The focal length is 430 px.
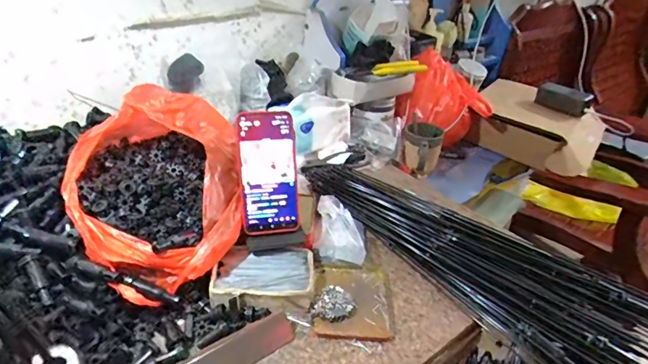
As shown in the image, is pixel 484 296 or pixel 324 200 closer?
pixel 484 296

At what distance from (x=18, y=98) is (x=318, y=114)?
0.512 meters

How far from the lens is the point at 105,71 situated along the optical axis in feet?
2.527

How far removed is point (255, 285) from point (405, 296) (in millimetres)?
205

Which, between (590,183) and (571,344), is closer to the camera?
(571,344)

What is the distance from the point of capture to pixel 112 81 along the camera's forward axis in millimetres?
787

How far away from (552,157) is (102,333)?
38.78 inches

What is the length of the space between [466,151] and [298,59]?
47.6 centimetres

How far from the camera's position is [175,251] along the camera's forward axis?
517 mm

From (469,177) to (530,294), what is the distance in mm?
560

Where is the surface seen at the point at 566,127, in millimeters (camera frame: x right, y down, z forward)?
(628, -140, 1116)

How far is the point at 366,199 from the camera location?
0.727m

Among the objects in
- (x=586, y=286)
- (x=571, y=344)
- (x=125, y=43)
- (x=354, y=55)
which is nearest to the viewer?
(x=571, y=344)

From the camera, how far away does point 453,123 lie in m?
1.022

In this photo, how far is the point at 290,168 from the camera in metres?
0.595

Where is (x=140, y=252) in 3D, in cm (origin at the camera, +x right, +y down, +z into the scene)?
(-21.9, 8.4, 51.3)

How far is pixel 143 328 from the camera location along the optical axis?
50.5 cm

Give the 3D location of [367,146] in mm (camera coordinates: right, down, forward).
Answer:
(93, -76, 918)

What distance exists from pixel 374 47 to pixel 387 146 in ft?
0.803

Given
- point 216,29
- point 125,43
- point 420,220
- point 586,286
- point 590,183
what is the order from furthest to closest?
point 590,183
point 216,29
point 125,43
point 420,220
point 586,286

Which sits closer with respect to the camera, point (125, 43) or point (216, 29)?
point (125, 43)

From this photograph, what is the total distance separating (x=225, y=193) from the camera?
22.70 inches

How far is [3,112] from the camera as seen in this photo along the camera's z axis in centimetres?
70.3
